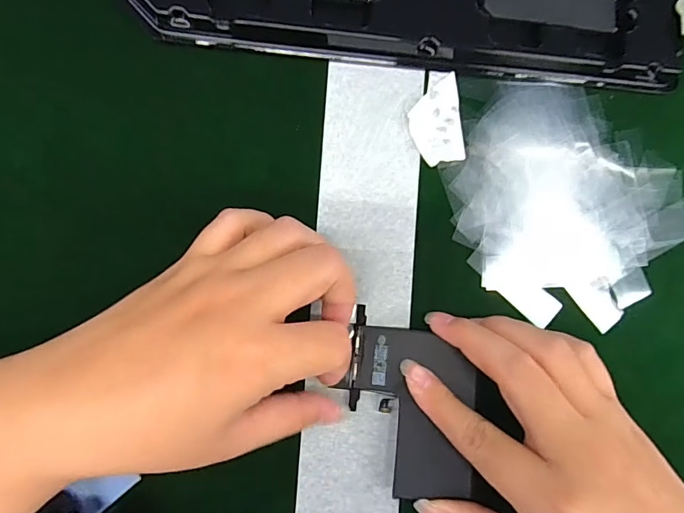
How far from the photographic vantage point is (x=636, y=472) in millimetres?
186

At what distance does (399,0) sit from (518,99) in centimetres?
8.1

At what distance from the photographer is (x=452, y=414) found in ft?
0.672

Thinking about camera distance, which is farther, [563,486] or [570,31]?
[570,31]

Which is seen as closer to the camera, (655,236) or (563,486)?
(563,486)

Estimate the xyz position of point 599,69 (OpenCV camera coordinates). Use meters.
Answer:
(0.138, -0.100, 0.243)

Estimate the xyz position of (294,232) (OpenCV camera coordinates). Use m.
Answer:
(-0.020, -0.010, 0.190)

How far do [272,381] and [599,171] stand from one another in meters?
0.208

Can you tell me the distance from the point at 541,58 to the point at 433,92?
0.062m

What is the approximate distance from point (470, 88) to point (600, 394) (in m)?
0.160

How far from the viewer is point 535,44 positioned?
23.8cm

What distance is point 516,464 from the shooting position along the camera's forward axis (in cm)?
18.6

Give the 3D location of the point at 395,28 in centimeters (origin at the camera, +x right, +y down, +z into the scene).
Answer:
(2.7, -11.3, 22.5)

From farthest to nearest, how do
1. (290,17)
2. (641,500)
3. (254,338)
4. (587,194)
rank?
1. (587,194)
2. (290,17)
3. (641,500)
4. (254,338)

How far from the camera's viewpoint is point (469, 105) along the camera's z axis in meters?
0.240

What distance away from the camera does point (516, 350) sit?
196 mm

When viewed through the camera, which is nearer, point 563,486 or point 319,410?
point 563,486

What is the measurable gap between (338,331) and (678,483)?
167mm

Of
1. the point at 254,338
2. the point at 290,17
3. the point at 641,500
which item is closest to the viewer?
the point at 254,338

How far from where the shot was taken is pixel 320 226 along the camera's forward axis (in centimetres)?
22.8

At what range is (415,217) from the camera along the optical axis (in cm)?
23.5

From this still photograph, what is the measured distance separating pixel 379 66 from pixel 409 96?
0.073 feet

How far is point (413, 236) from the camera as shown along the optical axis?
23.4 cm
